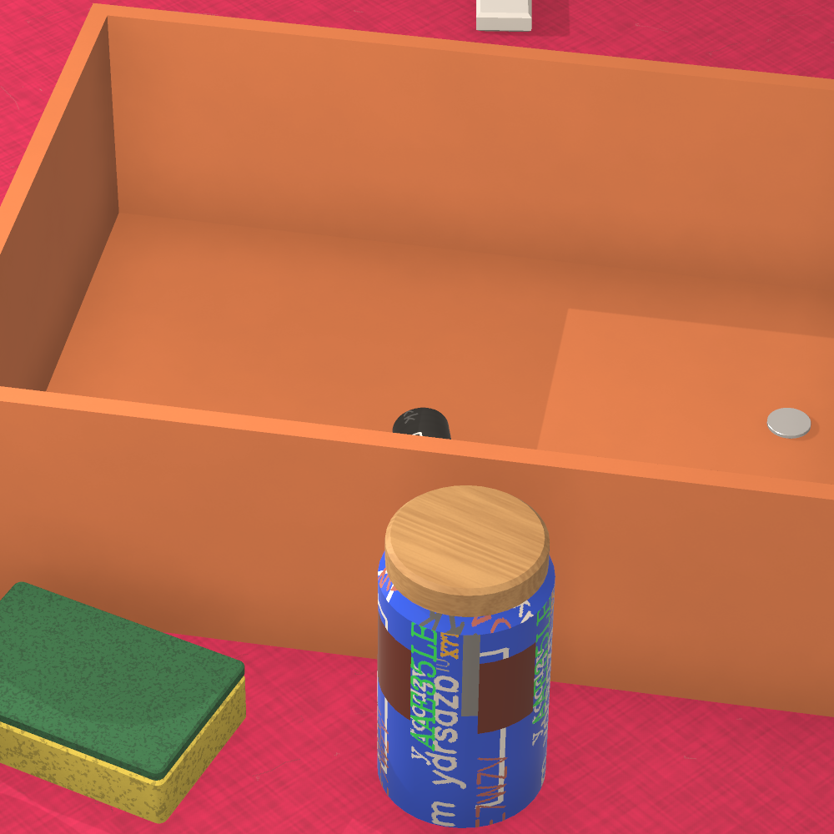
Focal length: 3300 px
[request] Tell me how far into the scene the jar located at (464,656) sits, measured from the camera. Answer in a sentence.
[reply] The depth is 4.2 feet.
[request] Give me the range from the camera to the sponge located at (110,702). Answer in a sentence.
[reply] It's 4.4 feet away.
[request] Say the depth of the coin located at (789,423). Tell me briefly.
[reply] 5.0 feet, roughly.
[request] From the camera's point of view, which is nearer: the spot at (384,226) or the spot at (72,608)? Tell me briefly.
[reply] Going with the spot at (72,608).
